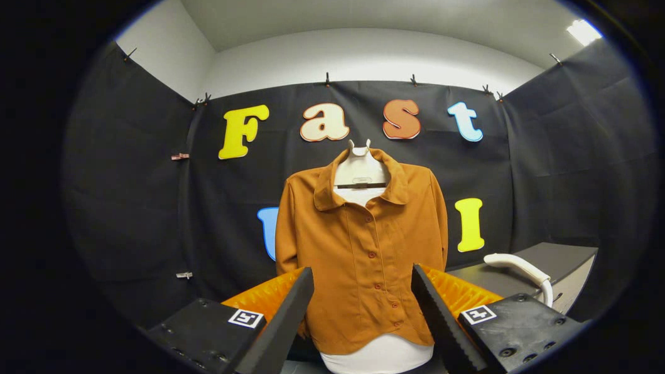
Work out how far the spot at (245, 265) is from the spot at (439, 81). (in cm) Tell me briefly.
Measured in 3D, the distance from the spot at (245, 265) to the spot at (439, 81) is 166.6 cm.
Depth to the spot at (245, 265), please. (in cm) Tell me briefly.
Measured from the camera, the spot at (245, 265) is 80.8 cm away.
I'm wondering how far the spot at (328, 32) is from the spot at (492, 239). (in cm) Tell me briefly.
The distance separating the spot at (492, 239) and the spot at (328, 32) is roughly 213.1 cm.
